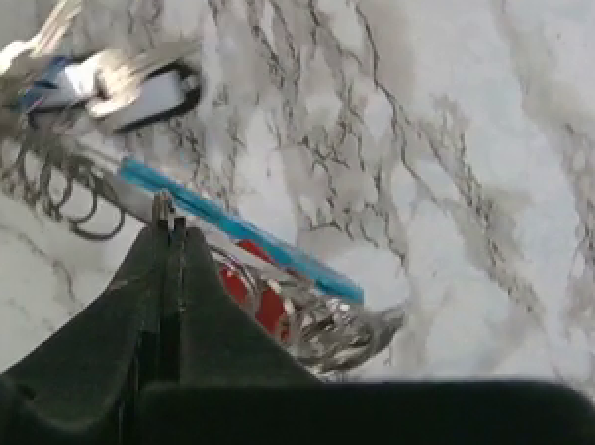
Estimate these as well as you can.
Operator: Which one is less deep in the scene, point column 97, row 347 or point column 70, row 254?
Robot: point column 97, row 347
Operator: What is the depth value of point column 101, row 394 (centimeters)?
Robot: 7.5
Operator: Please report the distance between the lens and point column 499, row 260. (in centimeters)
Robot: 39.5
